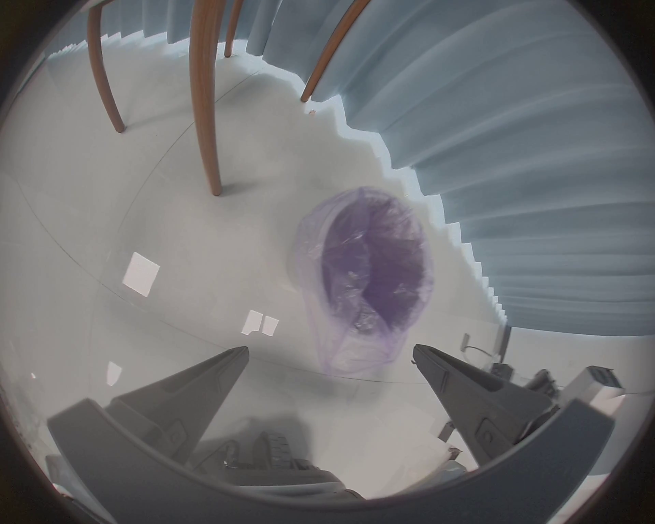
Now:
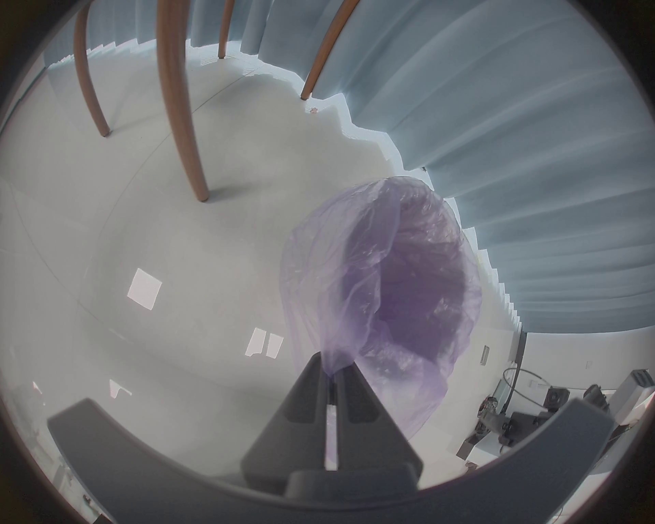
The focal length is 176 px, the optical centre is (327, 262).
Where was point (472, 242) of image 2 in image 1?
[455, 236]
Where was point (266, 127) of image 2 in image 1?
[270, 128]
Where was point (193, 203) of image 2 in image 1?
[208, 197]
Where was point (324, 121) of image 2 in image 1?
[321, 121]
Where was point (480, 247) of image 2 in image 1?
[464, 240]
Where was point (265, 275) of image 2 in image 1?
[269, 258]
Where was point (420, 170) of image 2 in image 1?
[408, 168]
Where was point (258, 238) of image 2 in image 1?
[262, 227]
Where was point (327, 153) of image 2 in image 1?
[323, 153]
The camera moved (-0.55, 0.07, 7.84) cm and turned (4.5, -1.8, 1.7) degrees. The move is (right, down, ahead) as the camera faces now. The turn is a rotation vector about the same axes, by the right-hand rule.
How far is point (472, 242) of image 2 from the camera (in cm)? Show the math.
Match in image 1: (455, 236)
Lens distortion: too large to triangulate
Estimated depth: about 71.0 cm
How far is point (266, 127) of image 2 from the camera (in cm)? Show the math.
Match in image 1: (270, 128)
Lens distortion: too large to triangulate
Estimated depth: about 36.4 cm
